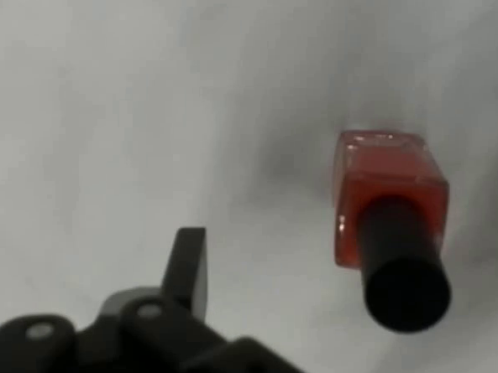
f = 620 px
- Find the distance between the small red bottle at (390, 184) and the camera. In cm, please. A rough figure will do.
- 15 centimetres or so.
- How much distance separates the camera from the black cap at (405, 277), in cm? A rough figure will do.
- I'd say 13 centimetres.
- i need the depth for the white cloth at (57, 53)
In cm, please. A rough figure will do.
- About 20 centimetres.
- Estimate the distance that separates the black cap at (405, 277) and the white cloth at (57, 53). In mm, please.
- Straight line: 134 millimetres.
